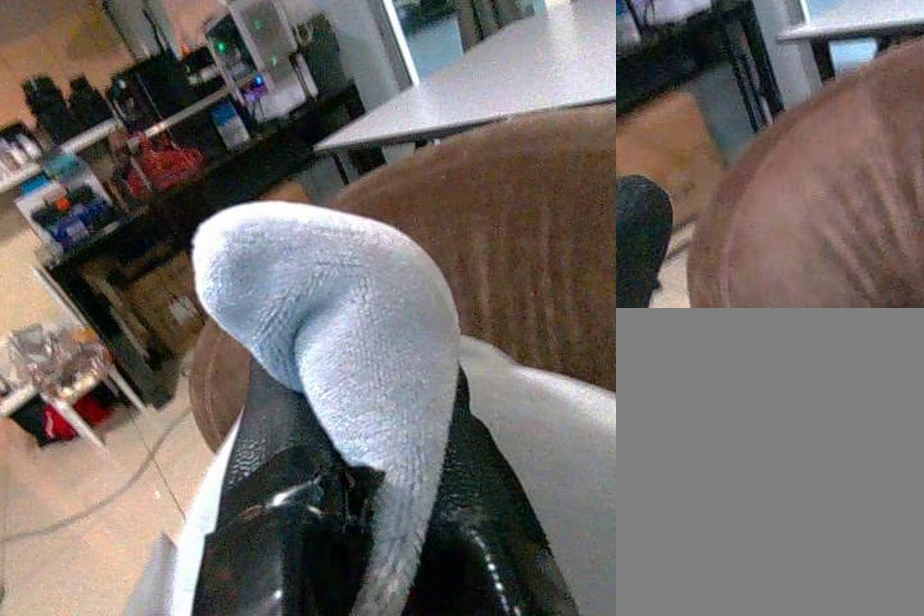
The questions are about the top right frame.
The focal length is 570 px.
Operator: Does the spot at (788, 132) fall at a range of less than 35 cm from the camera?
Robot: No.
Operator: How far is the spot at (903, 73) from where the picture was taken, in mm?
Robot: Approximately 802 mm.
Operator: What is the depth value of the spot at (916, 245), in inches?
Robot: 30.8 in.
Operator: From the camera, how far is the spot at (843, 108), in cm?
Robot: It's roughly 81.2 cm from the lens.
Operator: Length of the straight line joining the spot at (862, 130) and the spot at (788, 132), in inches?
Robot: Looks like 4.1 in.
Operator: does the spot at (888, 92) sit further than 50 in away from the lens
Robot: No.
